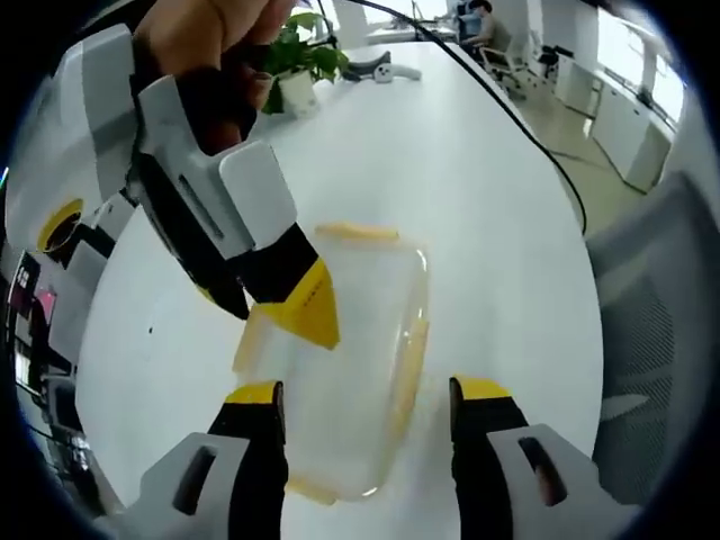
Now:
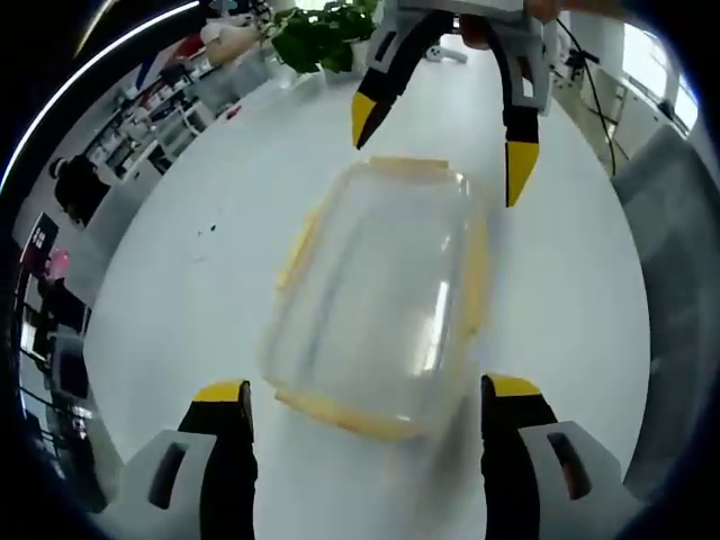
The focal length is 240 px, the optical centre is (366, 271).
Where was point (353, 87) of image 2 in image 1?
[282, 132]
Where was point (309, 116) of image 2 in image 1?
hidden
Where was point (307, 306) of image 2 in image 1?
hidden
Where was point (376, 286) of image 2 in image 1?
hidden
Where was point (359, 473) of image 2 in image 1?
out of view
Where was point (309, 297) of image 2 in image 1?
hidden
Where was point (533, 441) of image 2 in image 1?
on the gripper
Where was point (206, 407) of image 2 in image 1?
on the gripper
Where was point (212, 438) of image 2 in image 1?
on the gripper
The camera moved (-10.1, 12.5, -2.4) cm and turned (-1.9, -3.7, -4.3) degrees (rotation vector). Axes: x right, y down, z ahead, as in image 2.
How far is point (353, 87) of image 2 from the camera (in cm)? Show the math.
Same point in image 1: (282, 132)
Lens distortion: too large to triangulate
Estimated depth: about 46.4 cm
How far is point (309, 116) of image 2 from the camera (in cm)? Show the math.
Same point in image 1: hidden, so can't triangulate
Estimated depth: about 41.3 cm
